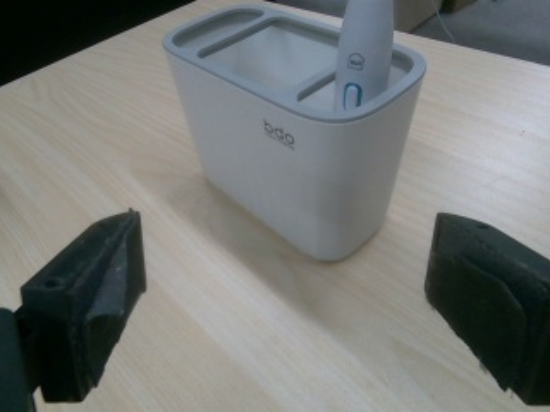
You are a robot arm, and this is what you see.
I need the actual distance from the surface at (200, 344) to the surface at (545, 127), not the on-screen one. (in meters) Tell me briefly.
Estimated: 0.321 m.
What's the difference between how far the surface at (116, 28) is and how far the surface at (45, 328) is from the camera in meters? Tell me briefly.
0.735 m behind.
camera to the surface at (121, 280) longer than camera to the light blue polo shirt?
I don't see any light blue polo shirt in this image.
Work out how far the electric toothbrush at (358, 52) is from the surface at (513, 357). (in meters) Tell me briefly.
Just about 0.128 m.
